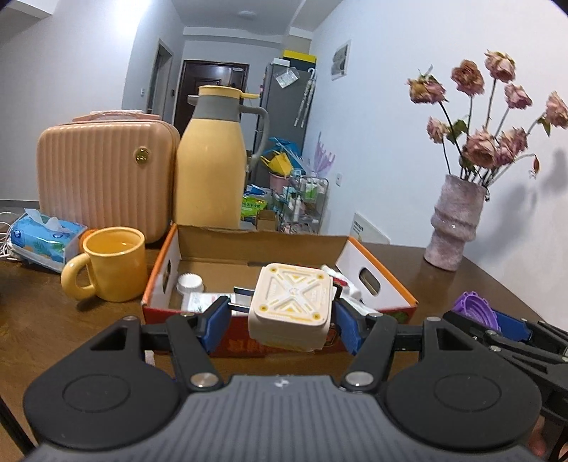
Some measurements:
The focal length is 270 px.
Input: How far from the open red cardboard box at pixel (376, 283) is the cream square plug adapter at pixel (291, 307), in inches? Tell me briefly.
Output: Straight line: 12.1 inches.
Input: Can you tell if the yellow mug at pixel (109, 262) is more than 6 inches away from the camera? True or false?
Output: True.
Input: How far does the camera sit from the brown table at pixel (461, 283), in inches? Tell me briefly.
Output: 21.4 inches from the camera.
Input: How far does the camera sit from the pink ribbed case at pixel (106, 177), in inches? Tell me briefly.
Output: The pink ribbed case at pixel (106, 177) sits about 15.3 inches away.
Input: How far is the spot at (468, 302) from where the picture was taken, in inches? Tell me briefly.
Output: Around 6.8 inches.
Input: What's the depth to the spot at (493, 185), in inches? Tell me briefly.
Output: Somewhere near 24.8 inches.
